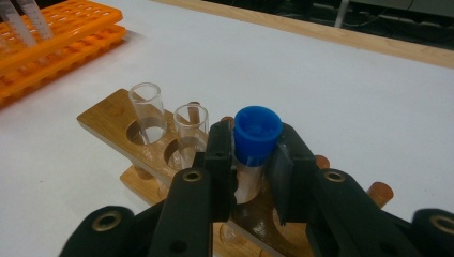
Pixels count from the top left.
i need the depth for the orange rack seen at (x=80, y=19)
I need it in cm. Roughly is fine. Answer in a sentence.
The camera is separated from the orange rack seen at (x=80, y=19) by 34 centimeters.

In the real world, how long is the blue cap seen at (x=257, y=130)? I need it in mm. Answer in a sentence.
The true length of the blue cap seen at (x=257, y=130), not its pixel size, is 22 millimeters.

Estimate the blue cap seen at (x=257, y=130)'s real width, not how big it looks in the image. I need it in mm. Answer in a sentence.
The estimated width of the blue cap seen at (x=257, y=130) is 15 millimeters.

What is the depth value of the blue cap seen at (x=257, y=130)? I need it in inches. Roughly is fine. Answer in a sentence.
Measured from the camera, the blue cap seen at (x=257, y=130) is 3 inches away.

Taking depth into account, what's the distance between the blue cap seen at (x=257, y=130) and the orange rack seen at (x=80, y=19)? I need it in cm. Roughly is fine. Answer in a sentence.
The blue cap seen at (x=257, y=130) and the orange rack seen at (x=80, y=19) sit about 37 centimeters from each other.

